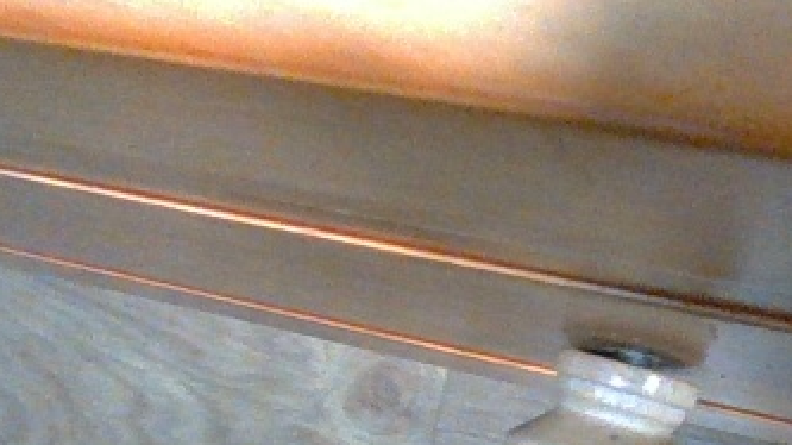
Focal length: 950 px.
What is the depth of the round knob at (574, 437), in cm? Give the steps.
True size ≈ 2.1 cm
Edges: (505, 437), (676, 437)
Size in pixels = 676 - 505 = 171 px
Depth = focal length · true size / size in pixels = 950 · 2.1 / 171 = 11.7 cm
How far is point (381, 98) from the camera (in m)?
0.068
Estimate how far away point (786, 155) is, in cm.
6.1
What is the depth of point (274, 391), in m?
0.476
